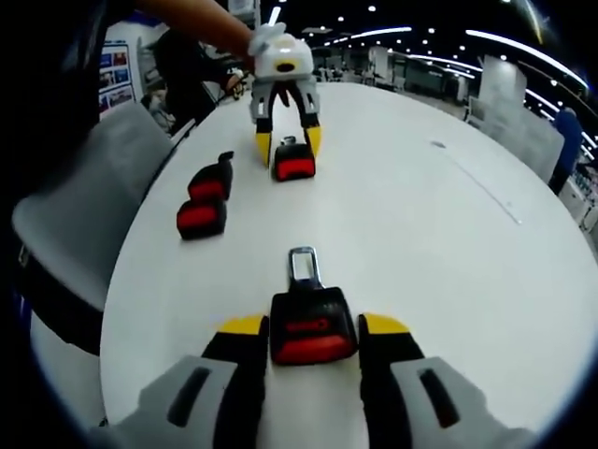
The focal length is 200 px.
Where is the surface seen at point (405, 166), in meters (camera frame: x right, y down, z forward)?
(0.156, -0.099, 0.270)

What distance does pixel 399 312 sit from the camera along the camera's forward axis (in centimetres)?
12.5

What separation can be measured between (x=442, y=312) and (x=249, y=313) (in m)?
0.15

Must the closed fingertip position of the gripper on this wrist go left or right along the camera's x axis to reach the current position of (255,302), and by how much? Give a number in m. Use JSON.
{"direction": "left", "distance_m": 0.042}

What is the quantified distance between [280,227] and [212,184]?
0.312 ft

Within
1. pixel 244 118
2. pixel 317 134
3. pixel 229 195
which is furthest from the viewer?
pixel 244 118

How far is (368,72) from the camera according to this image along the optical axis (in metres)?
3.86

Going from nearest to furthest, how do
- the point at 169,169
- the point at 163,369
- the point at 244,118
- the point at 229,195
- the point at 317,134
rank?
the point at 163,369 → the point at 229,195 → the point at 317,134 → the point at 169,169 → the point at 244,118

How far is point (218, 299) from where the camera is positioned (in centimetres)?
13.9

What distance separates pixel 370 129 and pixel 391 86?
17.788ft

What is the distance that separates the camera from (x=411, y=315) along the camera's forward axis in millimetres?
122

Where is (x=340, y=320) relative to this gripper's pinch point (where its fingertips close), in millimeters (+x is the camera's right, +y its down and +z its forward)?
(16, -11, -24)

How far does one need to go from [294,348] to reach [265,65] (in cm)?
27.4

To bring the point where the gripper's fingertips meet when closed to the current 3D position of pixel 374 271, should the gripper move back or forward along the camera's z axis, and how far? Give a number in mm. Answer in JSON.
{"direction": "forward", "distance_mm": 26}

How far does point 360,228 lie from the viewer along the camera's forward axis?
7.24 inches

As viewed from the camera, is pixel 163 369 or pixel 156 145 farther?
pixel 156 145

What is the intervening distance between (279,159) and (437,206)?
0.20m

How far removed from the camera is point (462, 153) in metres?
0.33

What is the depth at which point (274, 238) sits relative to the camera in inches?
7.09

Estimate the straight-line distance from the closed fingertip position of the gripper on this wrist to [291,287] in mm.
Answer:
27

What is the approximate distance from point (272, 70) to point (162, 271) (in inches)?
10.16

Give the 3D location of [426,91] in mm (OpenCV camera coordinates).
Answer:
(3343, -3819, 3670)

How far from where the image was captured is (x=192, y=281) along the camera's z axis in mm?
150

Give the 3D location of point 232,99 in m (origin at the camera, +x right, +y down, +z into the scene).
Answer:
(-0.422, -0.745, 0.899)

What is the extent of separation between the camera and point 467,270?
0.14m

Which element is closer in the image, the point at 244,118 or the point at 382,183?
the point at 382,183

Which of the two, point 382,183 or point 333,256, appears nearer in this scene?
point 333,256
